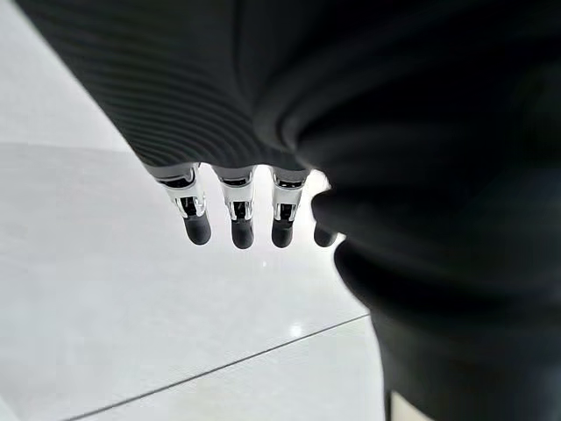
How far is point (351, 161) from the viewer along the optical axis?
0.06 metres

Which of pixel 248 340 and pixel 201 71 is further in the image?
pixel 248 340

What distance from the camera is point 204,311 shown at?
0.56 meters

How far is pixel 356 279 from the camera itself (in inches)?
3.28

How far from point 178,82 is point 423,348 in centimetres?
9.4

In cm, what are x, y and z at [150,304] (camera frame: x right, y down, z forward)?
(-25.7, 14.7, 51.6)

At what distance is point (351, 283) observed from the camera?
86mm

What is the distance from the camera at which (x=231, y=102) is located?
0.07m

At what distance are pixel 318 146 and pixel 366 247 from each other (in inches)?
1.19

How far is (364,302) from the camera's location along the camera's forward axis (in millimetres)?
85

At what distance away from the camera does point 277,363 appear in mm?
647

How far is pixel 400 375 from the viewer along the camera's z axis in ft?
0.30

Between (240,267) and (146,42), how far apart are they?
551 mm

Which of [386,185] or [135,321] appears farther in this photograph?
[135,321]

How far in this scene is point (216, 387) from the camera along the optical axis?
579 millimetres

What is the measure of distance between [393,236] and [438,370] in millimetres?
42

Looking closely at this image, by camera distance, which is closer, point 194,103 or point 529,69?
point 529,69

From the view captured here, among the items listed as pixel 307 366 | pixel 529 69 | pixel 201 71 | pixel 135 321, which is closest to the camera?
pixel 529 69

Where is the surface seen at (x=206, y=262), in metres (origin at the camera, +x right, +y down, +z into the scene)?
(-0.165, 0.074, 0.561)

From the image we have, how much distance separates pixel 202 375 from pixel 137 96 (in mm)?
609

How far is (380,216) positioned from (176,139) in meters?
0.07

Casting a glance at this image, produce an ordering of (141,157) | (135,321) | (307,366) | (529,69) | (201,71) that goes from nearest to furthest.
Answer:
(529,69), (201,71), (141,157), (135,321), (307,366)

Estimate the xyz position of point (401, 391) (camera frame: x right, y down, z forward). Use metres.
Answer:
(0.039, 0.056, 0.094)
